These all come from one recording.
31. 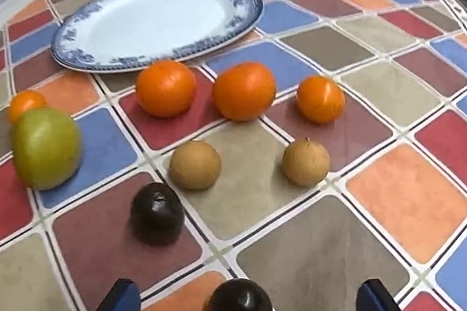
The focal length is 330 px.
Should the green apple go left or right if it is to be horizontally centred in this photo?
right
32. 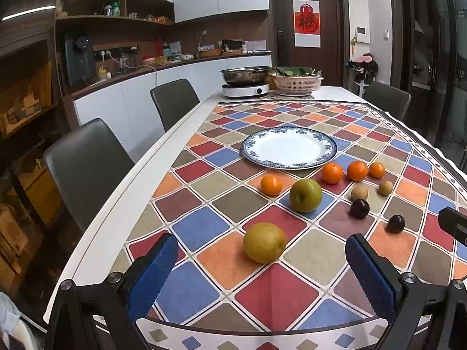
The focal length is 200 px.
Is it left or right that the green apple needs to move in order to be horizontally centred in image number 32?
left
